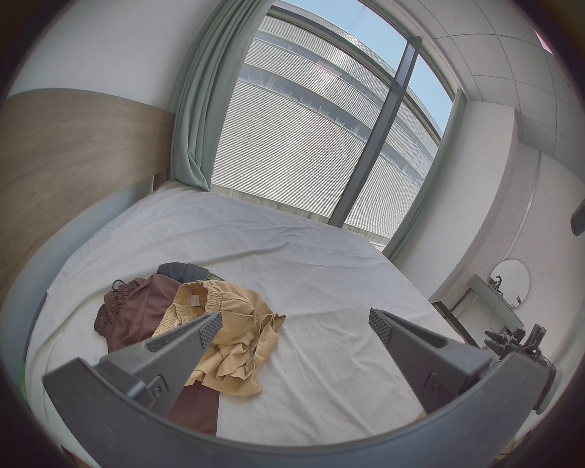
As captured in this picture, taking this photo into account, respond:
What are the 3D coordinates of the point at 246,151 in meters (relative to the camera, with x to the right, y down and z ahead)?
(-0.352, -0.635, 1.098)

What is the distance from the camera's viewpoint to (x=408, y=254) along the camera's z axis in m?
1.81

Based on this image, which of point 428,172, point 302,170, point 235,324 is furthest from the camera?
point 428,172

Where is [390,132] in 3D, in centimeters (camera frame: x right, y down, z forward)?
(99.9, -103.4, 127.4)

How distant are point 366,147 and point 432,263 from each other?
156.9 centimetres

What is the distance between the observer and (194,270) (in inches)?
15.97

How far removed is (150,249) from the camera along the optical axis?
1.397ft

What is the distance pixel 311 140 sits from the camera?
121.4cm

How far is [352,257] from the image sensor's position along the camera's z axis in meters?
1.06

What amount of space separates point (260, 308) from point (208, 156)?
3.448ft

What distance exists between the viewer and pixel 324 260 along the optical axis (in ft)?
2.85

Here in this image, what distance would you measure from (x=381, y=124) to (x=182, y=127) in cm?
167.5

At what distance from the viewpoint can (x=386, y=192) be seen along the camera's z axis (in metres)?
1.61

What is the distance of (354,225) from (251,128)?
140.2 cm

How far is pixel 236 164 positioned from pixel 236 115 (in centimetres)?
36.7

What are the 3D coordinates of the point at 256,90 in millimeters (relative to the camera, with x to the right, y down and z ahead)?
(-260, -1050, 884)

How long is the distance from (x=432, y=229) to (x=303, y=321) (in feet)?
6.80

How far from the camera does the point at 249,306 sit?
30.9cm

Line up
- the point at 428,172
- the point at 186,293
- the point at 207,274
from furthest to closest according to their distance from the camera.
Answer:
the point at 428,172 > the point at 207,274 > the point at 186,293

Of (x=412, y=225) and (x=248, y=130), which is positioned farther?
(x=412, y=225)

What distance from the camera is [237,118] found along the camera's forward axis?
955 mm

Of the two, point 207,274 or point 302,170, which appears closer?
point 207,274

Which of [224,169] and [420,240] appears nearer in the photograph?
[224,169]
